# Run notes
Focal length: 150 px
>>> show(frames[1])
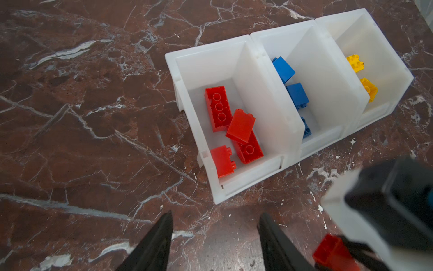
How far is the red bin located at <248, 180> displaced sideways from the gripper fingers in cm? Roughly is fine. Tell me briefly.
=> Just about 4 centimeters to the right.
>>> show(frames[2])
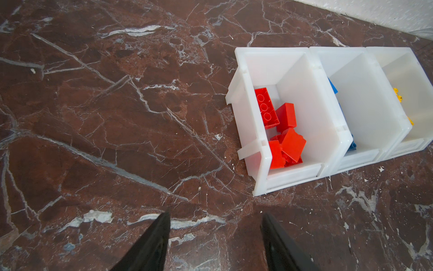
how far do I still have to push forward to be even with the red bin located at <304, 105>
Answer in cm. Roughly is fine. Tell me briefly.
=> 17 centimeters ahead.
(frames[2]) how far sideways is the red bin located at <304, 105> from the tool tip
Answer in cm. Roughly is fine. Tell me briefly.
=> 14 centimeters to the right or so.
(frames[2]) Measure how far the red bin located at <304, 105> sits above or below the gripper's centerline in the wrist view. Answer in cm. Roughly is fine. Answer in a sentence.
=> Jog 2 centimeters up.
